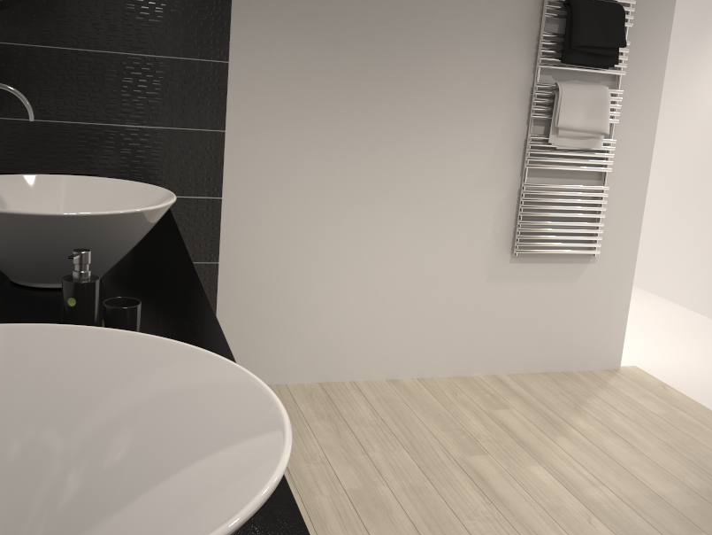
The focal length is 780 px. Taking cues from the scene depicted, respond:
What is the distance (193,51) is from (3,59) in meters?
0.70

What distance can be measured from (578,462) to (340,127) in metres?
1.67

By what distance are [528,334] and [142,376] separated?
3.20m

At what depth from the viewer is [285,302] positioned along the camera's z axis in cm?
349

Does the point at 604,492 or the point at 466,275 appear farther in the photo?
the point at 466,275

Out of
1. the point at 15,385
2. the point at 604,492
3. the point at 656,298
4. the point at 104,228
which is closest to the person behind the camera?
the point at 15,385

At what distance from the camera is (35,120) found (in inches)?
118

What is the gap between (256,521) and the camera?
0.98 meters

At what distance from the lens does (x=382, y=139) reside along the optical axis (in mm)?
3438

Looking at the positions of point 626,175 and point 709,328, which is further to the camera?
point 709,328

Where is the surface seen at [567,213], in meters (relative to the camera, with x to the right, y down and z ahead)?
(1.02, -0.26, 3.77)

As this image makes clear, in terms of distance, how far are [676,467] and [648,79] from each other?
1829 mm

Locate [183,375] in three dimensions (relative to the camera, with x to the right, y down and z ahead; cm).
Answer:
(-20, 12, 91)

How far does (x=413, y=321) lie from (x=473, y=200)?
632mm

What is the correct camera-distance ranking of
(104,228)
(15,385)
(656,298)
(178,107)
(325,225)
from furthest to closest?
(656,298) → (325,225) → (178,107) → (104,228) → (15,385)

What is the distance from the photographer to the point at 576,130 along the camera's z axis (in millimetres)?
3616

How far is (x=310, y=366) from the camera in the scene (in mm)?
3609

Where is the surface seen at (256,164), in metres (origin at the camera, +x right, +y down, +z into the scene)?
(-0.42, -0.44, 3.30)

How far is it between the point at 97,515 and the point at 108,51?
8.27ft

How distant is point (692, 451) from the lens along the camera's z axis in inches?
128

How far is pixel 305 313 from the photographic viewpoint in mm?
3536

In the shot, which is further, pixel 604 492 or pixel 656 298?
pixel 656 298

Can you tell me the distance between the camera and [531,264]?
3.83m
